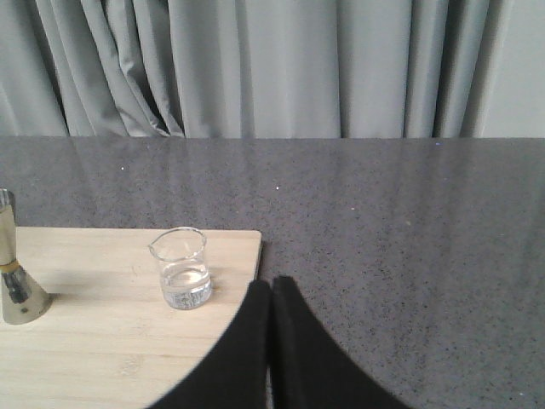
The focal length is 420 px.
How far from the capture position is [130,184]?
631mm

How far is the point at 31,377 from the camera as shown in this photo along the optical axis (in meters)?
0.318

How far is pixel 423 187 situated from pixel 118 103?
55.0cm

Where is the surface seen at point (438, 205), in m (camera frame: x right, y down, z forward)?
(0.211, 0.013, 0.543)

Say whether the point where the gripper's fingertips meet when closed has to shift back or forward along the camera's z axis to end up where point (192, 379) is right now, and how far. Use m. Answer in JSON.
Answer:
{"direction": "back", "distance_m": 0.047}

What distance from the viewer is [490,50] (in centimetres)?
66.5

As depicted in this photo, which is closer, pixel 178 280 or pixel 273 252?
pixel 178 280

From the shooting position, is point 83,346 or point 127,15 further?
point 127,15

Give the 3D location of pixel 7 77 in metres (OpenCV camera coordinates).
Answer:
(-0.488, -0.215, 0.765)

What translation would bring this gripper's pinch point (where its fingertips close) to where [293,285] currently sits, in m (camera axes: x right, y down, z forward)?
(0.004, -0.009, -0.009)

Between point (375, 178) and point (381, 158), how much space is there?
7.0cm

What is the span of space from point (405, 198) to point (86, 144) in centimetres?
57.0

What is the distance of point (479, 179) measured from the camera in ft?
1.969

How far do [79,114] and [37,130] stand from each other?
0.340ft

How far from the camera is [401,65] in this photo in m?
0.682

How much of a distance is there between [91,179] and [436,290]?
51.6 centimetres

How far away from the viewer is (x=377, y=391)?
66 millimetres

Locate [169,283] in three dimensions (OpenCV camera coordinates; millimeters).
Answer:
(-93, 77, 365)

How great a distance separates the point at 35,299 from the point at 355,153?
0.498 metres

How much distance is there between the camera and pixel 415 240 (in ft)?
1.573

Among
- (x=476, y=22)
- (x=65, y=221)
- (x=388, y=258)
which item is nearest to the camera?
(x=388, y=258)

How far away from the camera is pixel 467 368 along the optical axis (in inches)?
13.13

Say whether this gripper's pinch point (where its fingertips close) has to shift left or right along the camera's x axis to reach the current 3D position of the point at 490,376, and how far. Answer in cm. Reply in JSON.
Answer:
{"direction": "right", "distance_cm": 16.6}

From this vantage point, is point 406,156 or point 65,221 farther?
point 406,156

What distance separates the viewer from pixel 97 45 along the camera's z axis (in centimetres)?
70.7

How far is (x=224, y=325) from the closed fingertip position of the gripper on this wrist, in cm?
25.8

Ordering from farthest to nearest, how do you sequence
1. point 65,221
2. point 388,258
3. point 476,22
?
1. point 476,22
2. point 65,221
3. point 388,258
